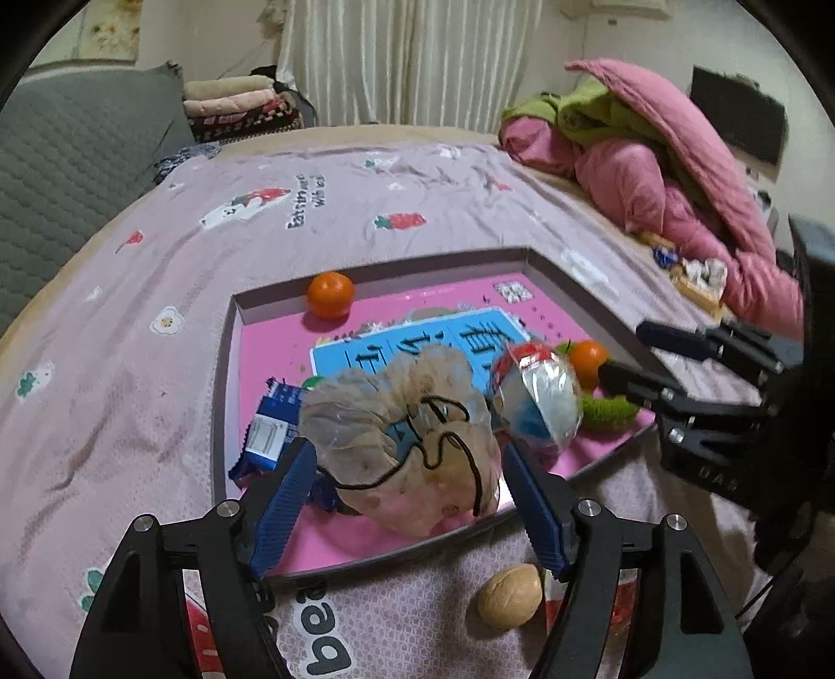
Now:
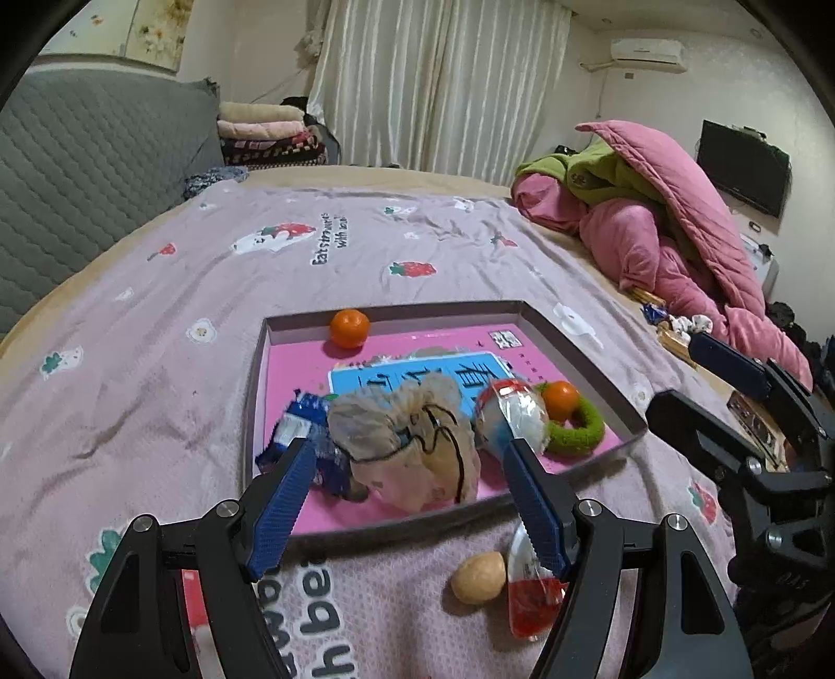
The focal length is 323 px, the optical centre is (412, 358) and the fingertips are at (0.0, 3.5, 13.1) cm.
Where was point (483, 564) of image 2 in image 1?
[516, 582]
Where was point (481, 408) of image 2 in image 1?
[499, 383]
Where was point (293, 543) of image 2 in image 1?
[283, 579]
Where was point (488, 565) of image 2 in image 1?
[522, 583]
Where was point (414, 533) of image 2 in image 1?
[428, 550]
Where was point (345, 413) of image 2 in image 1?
[321, 413]
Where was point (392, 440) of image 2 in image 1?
[386, 447]
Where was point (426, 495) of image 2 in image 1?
[436, 501]
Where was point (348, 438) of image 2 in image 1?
[328, 450]
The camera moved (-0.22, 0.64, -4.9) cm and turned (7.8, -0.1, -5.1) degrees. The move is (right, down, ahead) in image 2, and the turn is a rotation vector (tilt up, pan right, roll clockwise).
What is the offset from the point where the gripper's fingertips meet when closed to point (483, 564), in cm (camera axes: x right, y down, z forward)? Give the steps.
In image 1: (516, 582)
Lens distortion: too large to triangulate
Estimated depth: about 14.6 cm
Right of the camera: about 3.9 cm
Down from the camera: about 11.1 cm
From the fingertips = (right, down, depth) - fingertips = (3.9, 11.1, 14.6) - (0.0, 3.5, 13.1) = (3.9, 7.6, 1.5) cm
Is that point where the fingertips would close? no
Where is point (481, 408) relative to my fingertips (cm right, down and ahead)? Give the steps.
In image 1: (499, 383)
Lens distortion: small
Without the rotation = (499, 383) rotated by (-7.8, 0.1, 5.1) degrees = (497, 436)
Disparity in y = 436 - 408 = 28 px
Pixels from centre = 436 - 358 = 78 px
Depth = (focal length * move down - pixels from centre * move ahead) / disparity = (323 * 0.64 - 78 * (-4.9)) / 28 = (206.72 - (-382.2)) / 28 = 588.92 / 28 = 21.0 cm
Right of the camera: about 4.6 cm
Down from the camera: about 3.4 cm
From the fingertips = (right, down, depth) - fingertips = (4.6, 3.4, 21.0) - (0.0, 3.5, 13.1) = (4.6, -0.1, 7.9) cm
Is that point where the fingertips would close? no
